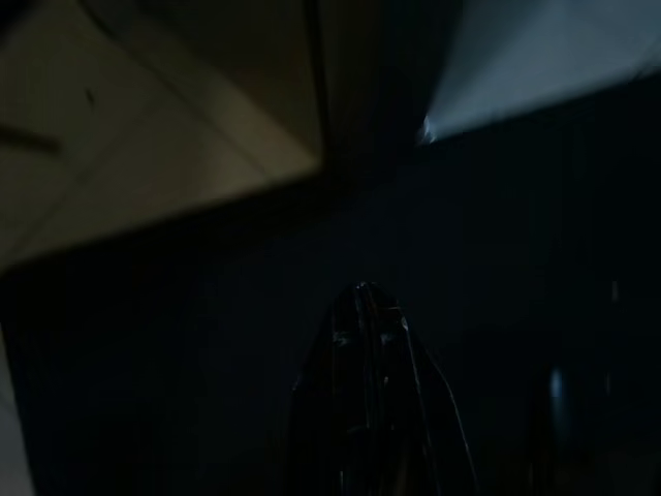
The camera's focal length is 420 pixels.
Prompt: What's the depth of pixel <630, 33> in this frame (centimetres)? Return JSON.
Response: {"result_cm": 80}

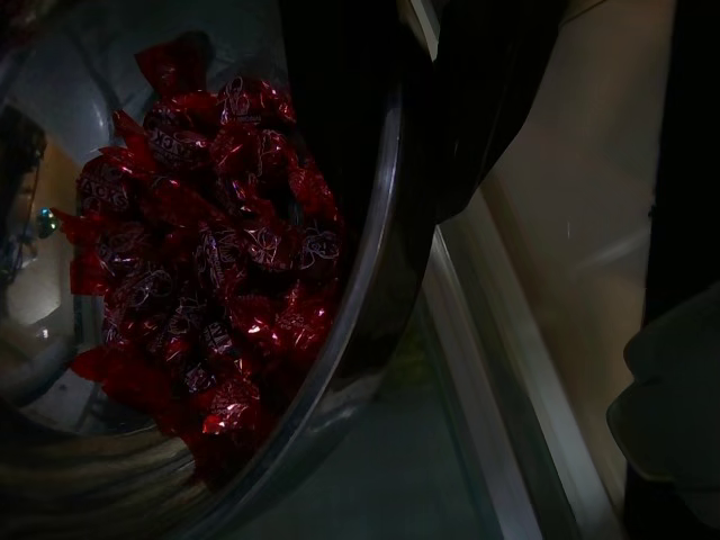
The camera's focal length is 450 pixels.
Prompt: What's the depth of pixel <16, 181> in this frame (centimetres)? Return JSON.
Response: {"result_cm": 18}

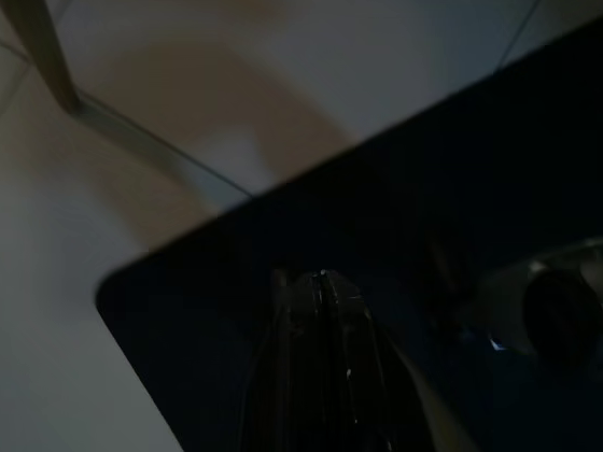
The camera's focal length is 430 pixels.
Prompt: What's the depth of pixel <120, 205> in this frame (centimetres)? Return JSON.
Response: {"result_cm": 62}

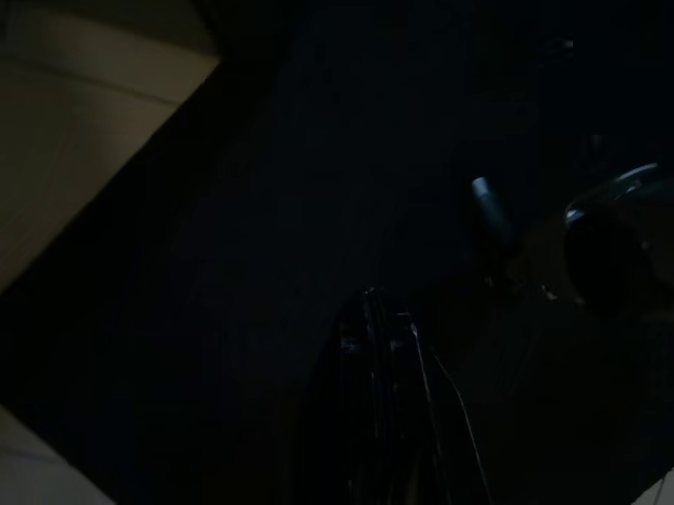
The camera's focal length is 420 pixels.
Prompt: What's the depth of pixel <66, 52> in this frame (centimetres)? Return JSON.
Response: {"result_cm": 82}

